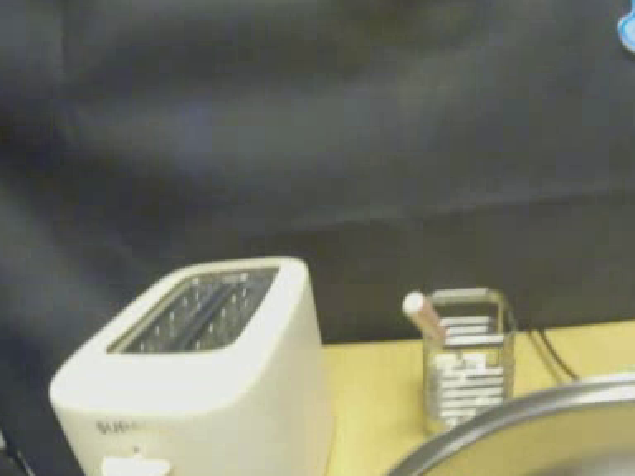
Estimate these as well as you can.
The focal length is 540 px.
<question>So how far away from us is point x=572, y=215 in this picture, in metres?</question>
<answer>It's about 0.568m away.</answer>
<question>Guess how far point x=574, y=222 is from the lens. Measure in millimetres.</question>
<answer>The camera is 570mm from point x=574, y=222.</answer>
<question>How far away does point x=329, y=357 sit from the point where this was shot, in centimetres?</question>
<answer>Somewhere near 60.7cm.</answer>
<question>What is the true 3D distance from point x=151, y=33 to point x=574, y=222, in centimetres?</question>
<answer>Best guess: 53.9cm.</answer>
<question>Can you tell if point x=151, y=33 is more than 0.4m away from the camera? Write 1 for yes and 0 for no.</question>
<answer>1</answer>
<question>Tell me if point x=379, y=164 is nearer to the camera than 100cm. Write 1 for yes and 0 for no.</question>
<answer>1</answer>
